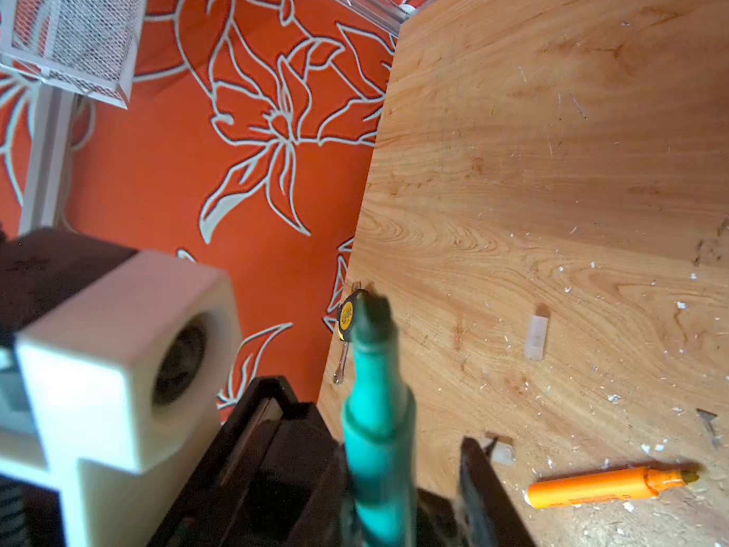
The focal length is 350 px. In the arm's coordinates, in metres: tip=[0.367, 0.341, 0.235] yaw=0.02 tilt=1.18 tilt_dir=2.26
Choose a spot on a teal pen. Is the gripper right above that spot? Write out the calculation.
Teal pen: at (378, 443)
Spot straight below the gripper: (406, 458)
Offset right in the picture ≈ 0.021 m, after correcting for the viewing angle (in raw pixels, the point is left of the landing spot)
Offset up in the picture ≈ 0.007 m
Picture right, in the arm's axes = (cos(yaw), sin(yaw)) = (cos(0.02), sin(0.02)) = (1.000, 0.020)
Picture up, in the arm's axes = (-sin(yaw), cos(yaw)) = (-0.020, 1.000)
Move = offset right × picture right + offset up × picture up = 0.021 × (1.000, 0.020) + 0.007 × (-0.020, 1.000) = (0.021, 0.007) m
Target = tip + move = (0.367, 0.341) + (0.021, 0.007) = (0.388, 0.348) m
Length of the move = √(0.021² + 0.007²) = 0.022 m
Lined up (within 0.02 m)? 0.022 ≥ 0.02, so no
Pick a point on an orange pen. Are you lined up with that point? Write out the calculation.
Orange pen: at (611, 485)
Spot straight below the gripper: (406, 458)
Offset right in the picture ≈ -0.059 m, after correcting for the viewing angle (in raw pixels, the point is right of the landing spot)
Offset up in the picture ≈ -0.040 m
Picture right, in the arm's axes = (cos(yaw), sin(yaw)) = (cos(0.02), sin(0.02)) = (1.000, 0.020)
Picture up, in the arm's axes = (-sin(yaw), cos(yaw)) = (-0.020, 1.000)
Move = offset right × picture right + offset up × picture up = -0.059 × (1.000, 0.020) + (-0.040) × (-0.020, 1.000) = (-0.058, -0.041) m
Target = tip + move = (0.367, 0.341) + (-0.058, -0.041) = (0.309, 0.300) m
Length of the move = √((-0.058)² + (-0.041)²) = 0.071 m
Lined up (within 0.02 m)? 0.071 ≥ 0.02, so no
